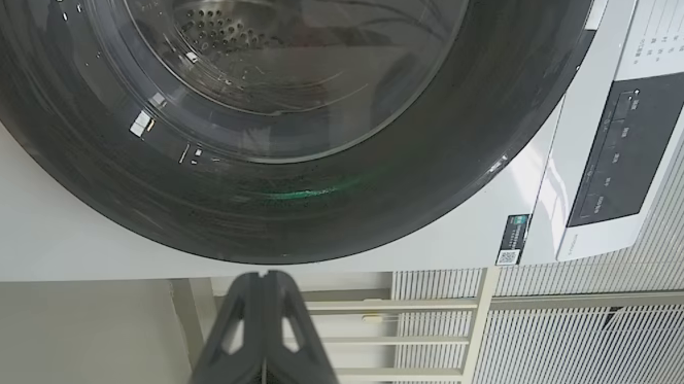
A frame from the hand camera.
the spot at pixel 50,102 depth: 0.403 meters
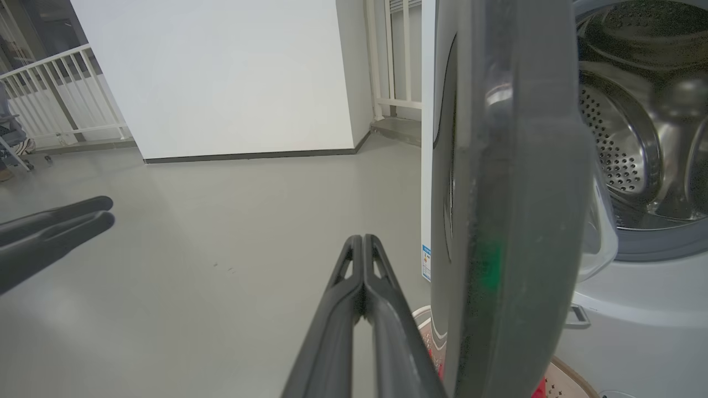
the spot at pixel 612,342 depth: 0.388 meters
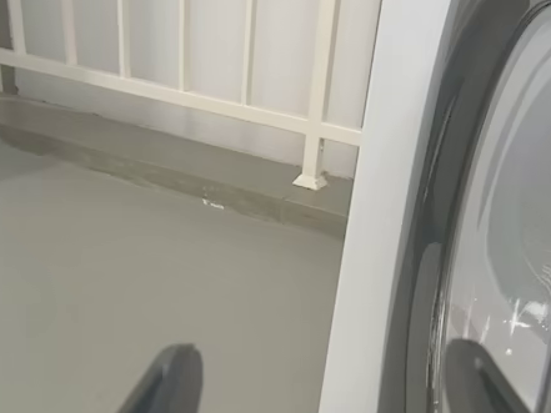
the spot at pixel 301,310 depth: 1.247 meters
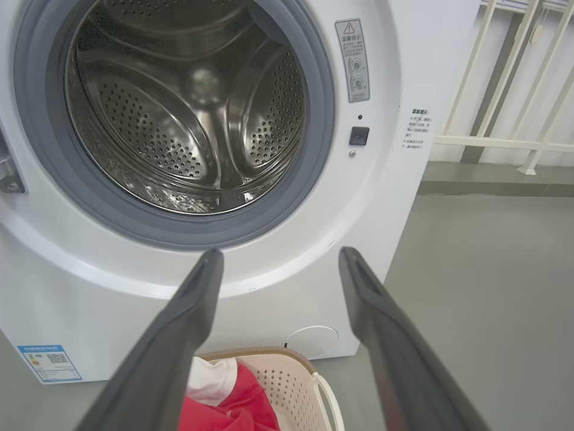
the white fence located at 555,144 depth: 1.591 meters
